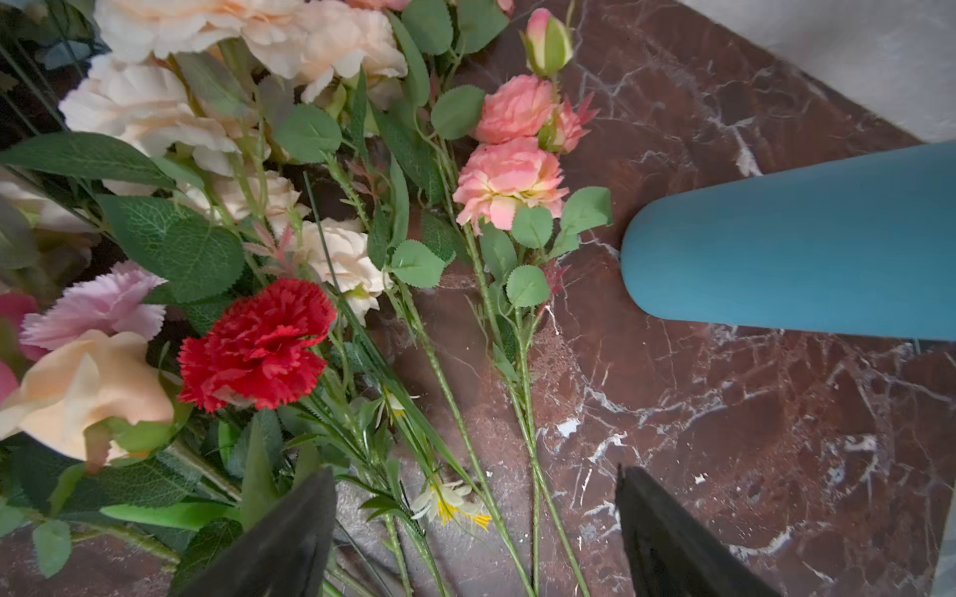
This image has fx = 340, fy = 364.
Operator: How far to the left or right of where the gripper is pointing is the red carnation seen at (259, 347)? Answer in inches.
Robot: 3.7 in left.
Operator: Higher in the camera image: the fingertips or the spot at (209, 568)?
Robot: The fingertips.
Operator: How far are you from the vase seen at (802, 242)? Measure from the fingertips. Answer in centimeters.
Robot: 19.3 cm.
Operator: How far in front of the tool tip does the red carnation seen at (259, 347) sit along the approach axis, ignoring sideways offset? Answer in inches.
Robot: 2.3 in.
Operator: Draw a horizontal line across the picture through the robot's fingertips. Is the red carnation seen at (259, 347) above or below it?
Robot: Above.
